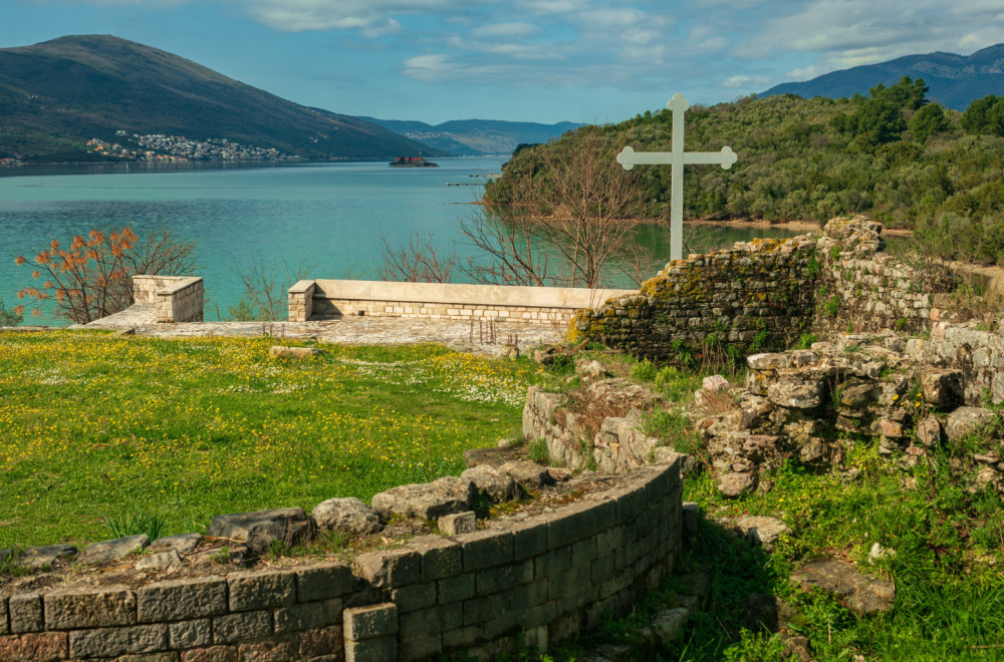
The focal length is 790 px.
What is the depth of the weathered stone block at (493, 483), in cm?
508.2
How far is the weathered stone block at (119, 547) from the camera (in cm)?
407.4
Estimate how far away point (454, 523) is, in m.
4.39
